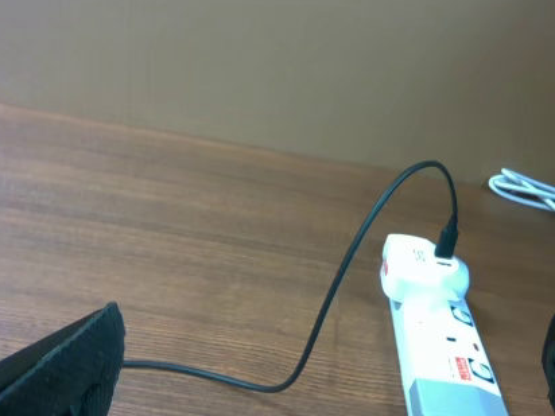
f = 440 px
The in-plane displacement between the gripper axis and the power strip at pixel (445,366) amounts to 7 cm to the right and 17 cm down.
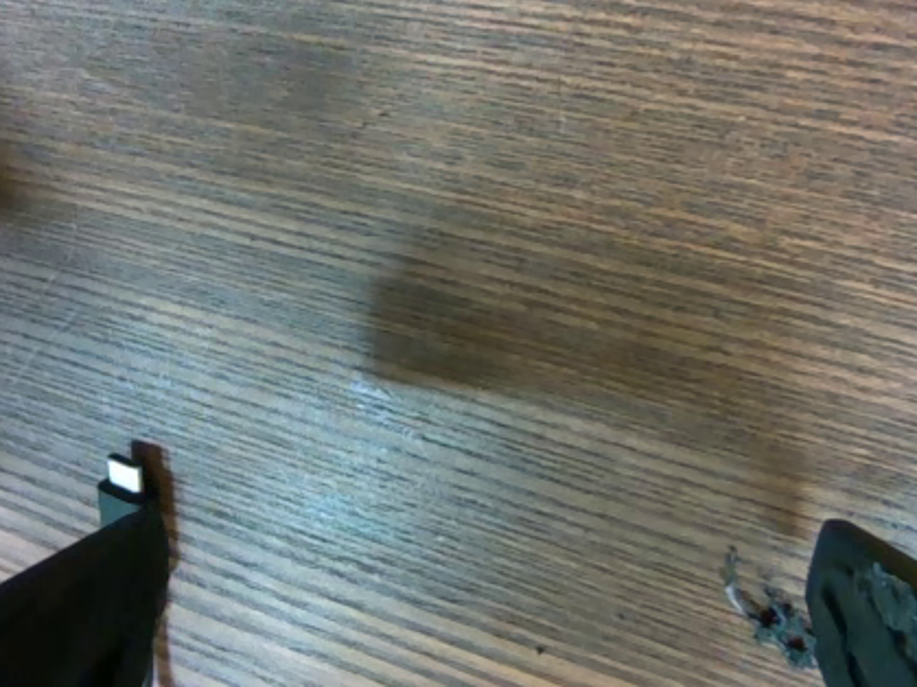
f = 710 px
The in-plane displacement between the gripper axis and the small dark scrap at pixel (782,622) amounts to 4 cm to the right and 2 cm down.
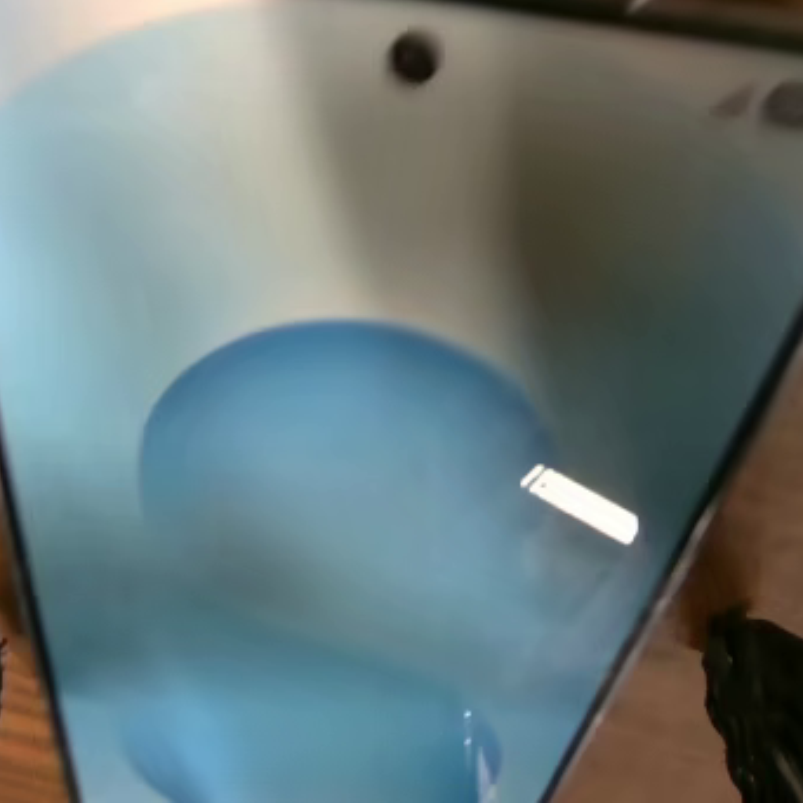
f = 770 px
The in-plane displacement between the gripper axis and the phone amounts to 0 cm to the right and 5 cm up.
